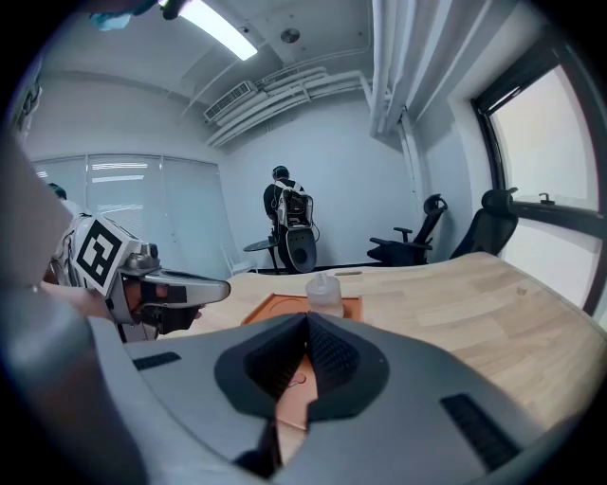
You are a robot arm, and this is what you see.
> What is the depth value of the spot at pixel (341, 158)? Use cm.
184.3cm
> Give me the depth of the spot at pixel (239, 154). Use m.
2.312m
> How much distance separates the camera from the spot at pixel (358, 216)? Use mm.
1943mm
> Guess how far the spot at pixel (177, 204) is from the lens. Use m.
1.647m
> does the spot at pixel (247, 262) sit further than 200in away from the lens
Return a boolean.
false
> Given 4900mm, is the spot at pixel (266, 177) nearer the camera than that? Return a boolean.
true
